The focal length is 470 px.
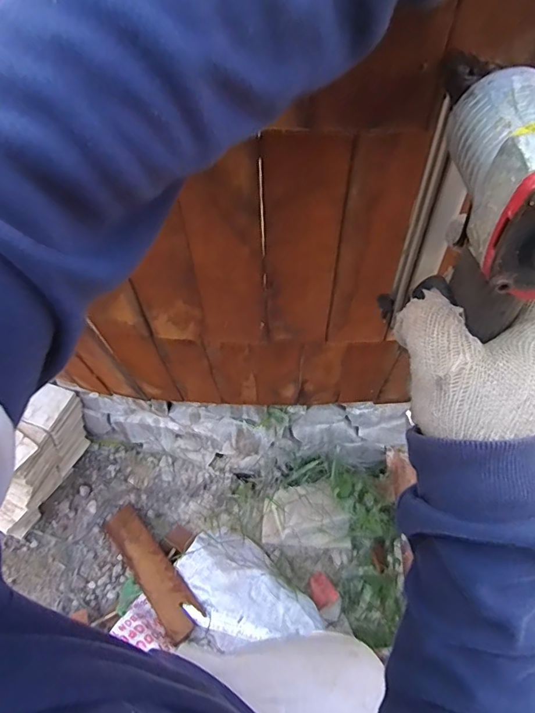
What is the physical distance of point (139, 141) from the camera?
17.8 cm

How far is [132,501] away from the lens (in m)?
1.178

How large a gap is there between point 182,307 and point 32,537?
87.8 centimetres

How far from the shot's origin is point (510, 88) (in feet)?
0.670

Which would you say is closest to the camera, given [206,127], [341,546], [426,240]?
[206,127]

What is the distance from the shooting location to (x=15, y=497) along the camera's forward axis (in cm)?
103.0

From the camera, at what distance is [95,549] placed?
1124mm

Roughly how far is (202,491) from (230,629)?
350mm

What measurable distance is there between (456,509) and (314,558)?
911mm

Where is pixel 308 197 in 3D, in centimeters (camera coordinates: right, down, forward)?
(3.8, -14.7, 43.0)

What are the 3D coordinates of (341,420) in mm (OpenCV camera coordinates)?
(164, 142, 1039)

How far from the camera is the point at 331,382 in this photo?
0.846 metres

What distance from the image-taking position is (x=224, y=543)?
106.6cm

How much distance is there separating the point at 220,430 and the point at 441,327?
888 millimetres

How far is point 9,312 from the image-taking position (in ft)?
0.575

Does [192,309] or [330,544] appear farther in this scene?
[330,544]

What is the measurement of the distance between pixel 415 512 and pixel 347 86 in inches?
10.60

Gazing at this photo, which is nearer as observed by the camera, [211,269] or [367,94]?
[367,94]

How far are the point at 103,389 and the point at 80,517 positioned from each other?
1.301ft

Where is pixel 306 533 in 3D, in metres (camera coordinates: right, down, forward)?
(0.089, 0.400, 1.057)

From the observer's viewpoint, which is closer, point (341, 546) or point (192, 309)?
point (192, 309)

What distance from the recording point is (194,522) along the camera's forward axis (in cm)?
116.4

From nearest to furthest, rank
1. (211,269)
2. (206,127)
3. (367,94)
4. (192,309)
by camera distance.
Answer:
(206,127) → (367,94) → (211,269) → (192,309)
